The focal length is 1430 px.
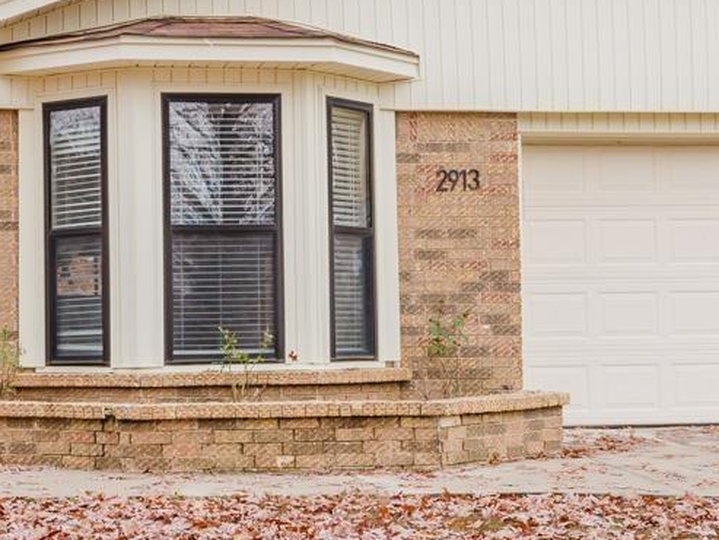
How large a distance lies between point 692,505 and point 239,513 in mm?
2384

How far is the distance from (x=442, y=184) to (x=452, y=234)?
0.37m

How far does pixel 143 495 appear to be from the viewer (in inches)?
306

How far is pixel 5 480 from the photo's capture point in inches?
320

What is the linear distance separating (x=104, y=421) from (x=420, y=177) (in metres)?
3.02

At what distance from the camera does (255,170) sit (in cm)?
948

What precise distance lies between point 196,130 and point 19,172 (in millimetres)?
1319

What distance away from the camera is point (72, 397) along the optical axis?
9.31m

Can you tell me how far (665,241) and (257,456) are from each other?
4.02m

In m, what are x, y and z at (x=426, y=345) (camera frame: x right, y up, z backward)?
(0.46, -0.53, -10.34)

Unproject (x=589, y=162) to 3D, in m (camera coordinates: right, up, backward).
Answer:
(1.73, 0.82, -11.06)

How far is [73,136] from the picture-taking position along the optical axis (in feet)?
31.2

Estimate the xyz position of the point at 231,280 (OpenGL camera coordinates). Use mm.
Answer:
(-856, -71, -9425)

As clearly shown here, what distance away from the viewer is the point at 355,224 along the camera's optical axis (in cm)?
997

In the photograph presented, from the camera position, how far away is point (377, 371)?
979 cm

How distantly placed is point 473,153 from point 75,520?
4.68 m

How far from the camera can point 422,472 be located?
891 cm

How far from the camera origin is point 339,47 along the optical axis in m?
9.38
